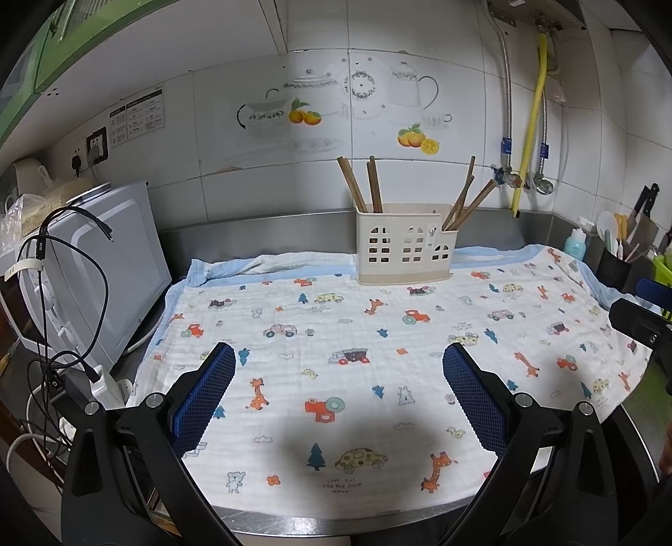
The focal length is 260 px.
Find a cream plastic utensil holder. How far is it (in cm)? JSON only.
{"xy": [402, 245], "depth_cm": 45.2}
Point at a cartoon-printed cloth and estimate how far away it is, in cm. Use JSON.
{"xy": [339, 416], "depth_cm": 26.0}
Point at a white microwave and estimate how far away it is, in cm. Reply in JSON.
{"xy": [131, 260], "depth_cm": 35.7}
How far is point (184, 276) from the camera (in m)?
0.55
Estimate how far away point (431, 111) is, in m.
0.46
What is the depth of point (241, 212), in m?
0.53
